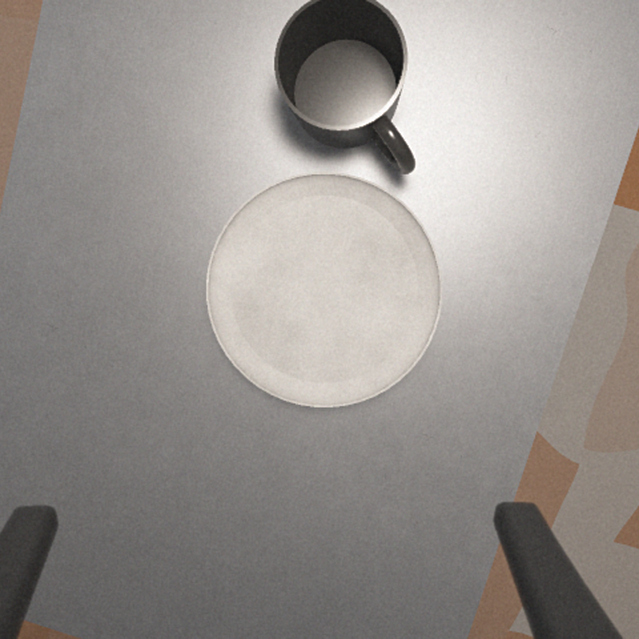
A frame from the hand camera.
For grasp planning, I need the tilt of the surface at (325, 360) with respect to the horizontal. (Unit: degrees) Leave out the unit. 0
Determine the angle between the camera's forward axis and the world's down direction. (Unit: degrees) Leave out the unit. 8
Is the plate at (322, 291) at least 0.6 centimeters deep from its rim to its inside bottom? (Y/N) Y
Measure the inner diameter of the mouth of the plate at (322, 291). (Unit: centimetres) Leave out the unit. 15.3
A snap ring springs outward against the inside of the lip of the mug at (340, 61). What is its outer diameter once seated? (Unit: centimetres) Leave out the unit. 6.6
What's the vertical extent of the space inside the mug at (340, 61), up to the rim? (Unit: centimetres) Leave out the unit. 8.5
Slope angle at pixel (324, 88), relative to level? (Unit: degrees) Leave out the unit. 0
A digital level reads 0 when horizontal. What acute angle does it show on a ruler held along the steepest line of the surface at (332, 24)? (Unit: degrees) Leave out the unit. 90
